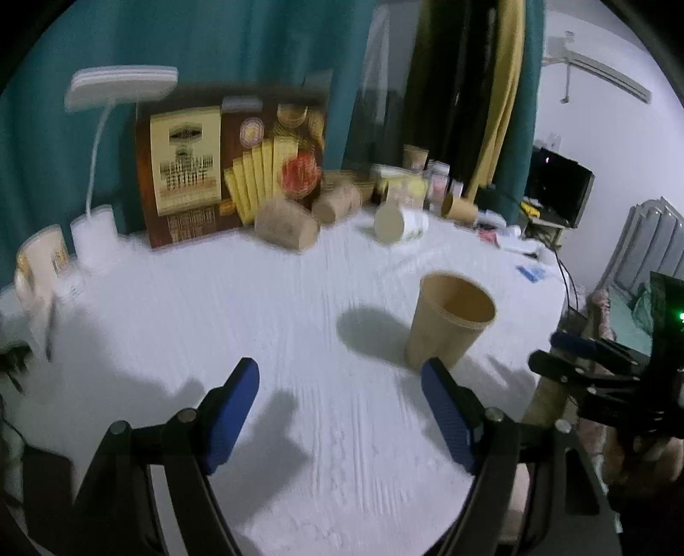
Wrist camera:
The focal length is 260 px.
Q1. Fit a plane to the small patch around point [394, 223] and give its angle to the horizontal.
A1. ~86 degrees

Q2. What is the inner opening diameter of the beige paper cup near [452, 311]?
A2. ~66 mm

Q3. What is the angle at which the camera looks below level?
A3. ~35 degrees

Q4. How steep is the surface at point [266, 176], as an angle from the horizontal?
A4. ~90 degrees

